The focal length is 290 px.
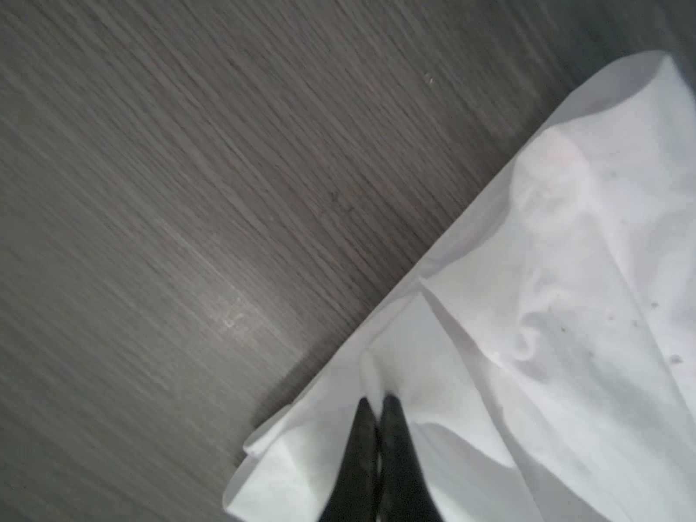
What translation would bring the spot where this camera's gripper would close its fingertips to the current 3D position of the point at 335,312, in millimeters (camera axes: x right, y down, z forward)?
(-12, -27, 35)

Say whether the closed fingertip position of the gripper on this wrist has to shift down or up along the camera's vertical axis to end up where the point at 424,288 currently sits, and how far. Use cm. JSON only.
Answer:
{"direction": "up", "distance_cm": 3.7}

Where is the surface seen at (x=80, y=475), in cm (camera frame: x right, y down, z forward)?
(-11.5, 8.7, 14.1)

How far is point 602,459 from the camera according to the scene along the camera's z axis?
127 millimetres

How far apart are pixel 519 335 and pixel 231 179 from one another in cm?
13.5

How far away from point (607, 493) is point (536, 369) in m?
0.073

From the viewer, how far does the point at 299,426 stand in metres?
0.134

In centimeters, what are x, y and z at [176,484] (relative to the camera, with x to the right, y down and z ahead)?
(-7.7, 9.5, 14.3)

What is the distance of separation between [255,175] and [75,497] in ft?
0.507

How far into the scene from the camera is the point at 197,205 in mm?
122

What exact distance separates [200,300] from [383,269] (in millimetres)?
78

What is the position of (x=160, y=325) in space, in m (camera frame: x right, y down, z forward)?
(-0.077, 0.025, 0.130)

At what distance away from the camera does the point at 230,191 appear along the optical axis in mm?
121

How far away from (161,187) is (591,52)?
0.184 metres

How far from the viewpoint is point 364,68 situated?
11.4 centimetres

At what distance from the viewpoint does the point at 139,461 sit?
0.140 meters

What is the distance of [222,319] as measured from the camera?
0.130m

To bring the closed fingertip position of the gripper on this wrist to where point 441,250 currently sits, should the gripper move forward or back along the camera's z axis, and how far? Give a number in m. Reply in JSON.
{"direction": "forward", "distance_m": 0.029}

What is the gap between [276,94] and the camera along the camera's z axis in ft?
0.377

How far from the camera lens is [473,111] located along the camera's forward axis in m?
0.116

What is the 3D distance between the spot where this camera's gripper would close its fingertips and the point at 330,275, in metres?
0.055

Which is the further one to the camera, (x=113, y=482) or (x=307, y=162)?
(x=113, y=482)

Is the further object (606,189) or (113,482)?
(113,482)

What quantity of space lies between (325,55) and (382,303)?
97mm
